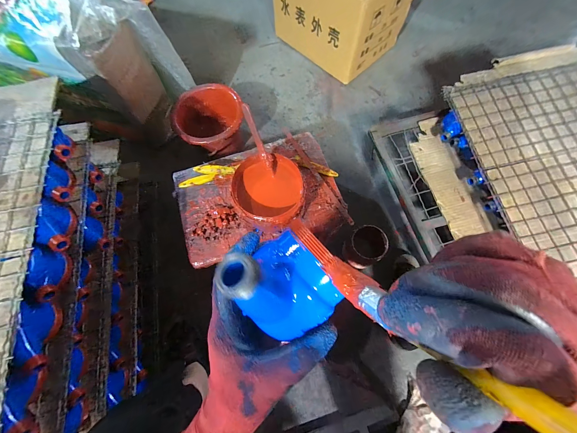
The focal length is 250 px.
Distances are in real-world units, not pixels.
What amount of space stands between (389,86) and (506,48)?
1.611 feet

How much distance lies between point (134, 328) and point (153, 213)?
350mm

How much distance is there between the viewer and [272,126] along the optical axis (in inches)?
37.11

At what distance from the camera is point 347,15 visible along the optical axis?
754 millimetres

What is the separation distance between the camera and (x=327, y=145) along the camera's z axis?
87.9 cm

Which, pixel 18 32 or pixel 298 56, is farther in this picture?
pixel 298 56

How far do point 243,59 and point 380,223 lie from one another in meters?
0.88

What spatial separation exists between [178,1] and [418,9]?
111.3cm

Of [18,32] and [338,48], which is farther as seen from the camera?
[338,48]

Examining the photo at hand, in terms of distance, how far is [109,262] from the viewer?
1.911ft

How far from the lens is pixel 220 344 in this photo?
0.612 ft

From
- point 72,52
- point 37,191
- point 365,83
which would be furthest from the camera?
point 365,83

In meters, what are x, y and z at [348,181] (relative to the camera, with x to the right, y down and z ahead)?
(0.204, -0.119, 0.846)

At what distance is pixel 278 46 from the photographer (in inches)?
41.38

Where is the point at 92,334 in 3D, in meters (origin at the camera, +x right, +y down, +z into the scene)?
(-0.410, 0.246, 0.516)

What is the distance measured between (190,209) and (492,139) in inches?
31.52

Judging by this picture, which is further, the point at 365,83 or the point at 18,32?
the point at 365,83

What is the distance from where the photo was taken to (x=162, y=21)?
3.841 ft

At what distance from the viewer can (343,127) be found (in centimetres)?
90.6

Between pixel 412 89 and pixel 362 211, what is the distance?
54.9 centimetres

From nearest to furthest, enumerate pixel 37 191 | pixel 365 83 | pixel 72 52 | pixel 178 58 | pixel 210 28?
pixel 37 191
pixel 72 52
pixel 178 58
pixel 365 83
pixel 210 28

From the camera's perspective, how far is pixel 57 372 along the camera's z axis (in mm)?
420

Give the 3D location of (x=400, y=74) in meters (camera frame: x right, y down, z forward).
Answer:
(0.444, -0.560, 0.977)
